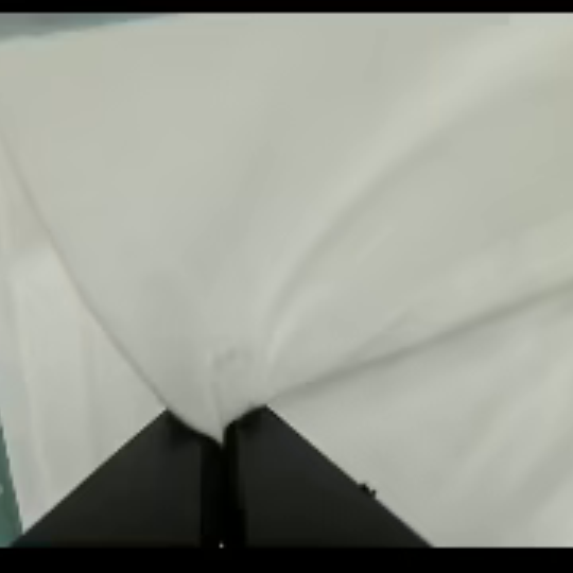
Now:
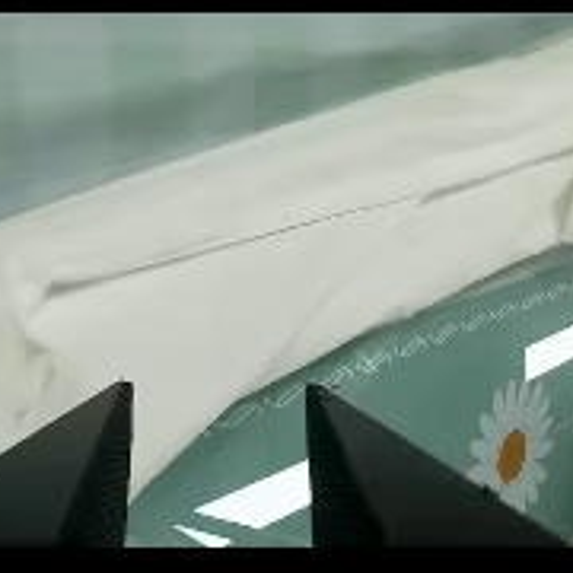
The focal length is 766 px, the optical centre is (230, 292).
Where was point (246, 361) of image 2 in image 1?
[415, 312]
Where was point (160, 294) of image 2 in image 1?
[325, 223]
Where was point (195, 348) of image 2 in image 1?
[357, 291]
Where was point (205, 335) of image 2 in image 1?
[371, 277]
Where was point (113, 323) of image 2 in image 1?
[263, 253]
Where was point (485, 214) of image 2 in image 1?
out of view
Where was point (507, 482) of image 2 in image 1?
out of view
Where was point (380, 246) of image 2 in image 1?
out of view
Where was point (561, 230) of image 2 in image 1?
out of view
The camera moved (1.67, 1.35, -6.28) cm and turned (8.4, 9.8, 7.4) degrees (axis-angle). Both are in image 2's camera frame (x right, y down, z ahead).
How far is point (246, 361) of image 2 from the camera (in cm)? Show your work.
Same point in image 1: (415, 312)
Lens distortion: small
With the camera's turn undone = (415, 312) rotated by (-8.4, -9.8, -7.4) degrees = (290, 408)
Disparity in y = 408 - 361 = 47 px
Pixels from centre = 408 - 292 = 116 px
Depth = (focal length × move down - pixels from centre × move ahead) / disparity = (766 × 1.35 - 116 × (-6.28)) / 47 = (1034.1 - (-728.48)) / 47 = 1762.58 / 47 = 37.5 cm
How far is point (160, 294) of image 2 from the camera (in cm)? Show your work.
Same point in image 1: (325, 223)
Lens distortion: small
With the camera's turn undone = (325, 223) rotated by (-8.4, -9.8, -7.4) degrees = (191, 332)
Disparity in y = 332 - 294 = 38 px
Pixels from centre = 332 - 292 = 40 px
Depth = (focal length × move down - pixels from centre × move ahead) / disparity = (766 × 1.35 - 40 × (-6.28)) / 38 = (1034.1 - (-251.2)) / 38 = 1285.3 / 38 = 33.8 cm
